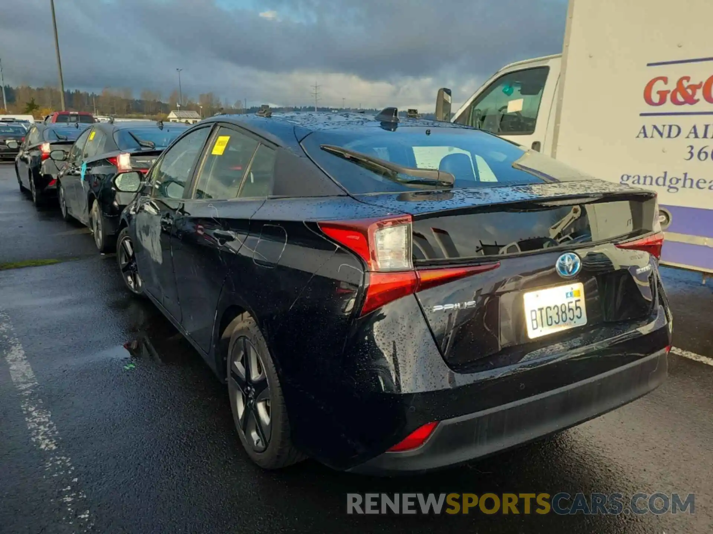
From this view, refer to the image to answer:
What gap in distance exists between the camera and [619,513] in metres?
2.39

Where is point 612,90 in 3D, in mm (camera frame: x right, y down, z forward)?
(2285, -1579, 4895)

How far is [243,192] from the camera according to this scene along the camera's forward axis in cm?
285

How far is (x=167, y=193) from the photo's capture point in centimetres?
385

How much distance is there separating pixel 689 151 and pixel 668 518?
10.2 feet

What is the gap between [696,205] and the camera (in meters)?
4.41

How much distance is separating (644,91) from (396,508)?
4061mm

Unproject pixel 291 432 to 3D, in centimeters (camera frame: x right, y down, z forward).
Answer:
(-28, 72, 238)

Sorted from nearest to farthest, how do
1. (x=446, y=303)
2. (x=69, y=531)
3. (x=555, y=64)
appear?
(x=446, y=303)
(x=69, y=531)
(x=555, y=64)

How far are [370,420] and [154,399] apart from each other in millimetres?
1945

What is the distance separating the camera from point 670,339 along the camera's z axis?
102 inches

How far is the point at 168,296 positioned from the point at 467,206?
2531 millimetres

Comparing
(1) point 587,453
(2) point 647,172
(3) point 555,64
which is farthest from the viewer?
(3) point 555,64

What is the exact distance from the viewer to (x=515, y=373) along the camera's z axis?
6.75 feet

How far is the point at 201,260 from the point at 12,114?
83.0 m

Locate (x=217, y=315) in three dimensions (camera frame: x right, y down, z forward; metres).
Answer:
(-0.73, 0.26, 2.90)

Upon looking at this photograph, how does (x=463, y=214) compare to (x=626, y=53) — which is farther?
(x=626, y=53)

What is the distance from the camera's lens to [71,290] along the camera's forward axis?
5.65 m

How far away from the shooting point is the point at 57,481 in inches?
103

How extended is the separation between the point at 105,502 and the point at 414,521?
4.55 feet

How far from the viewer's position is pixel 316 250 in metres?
2.11
